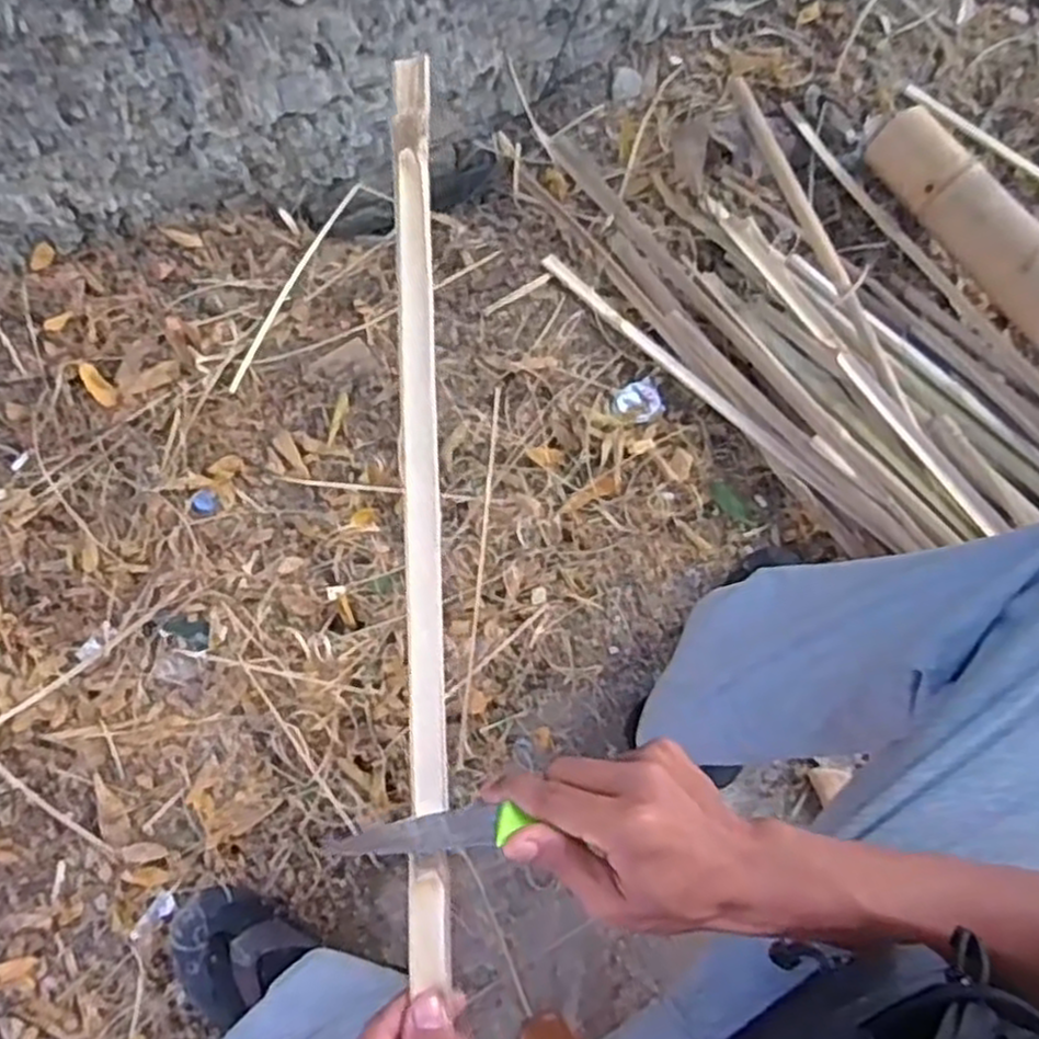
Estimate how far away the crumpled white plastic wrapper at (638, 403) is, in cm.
92.3
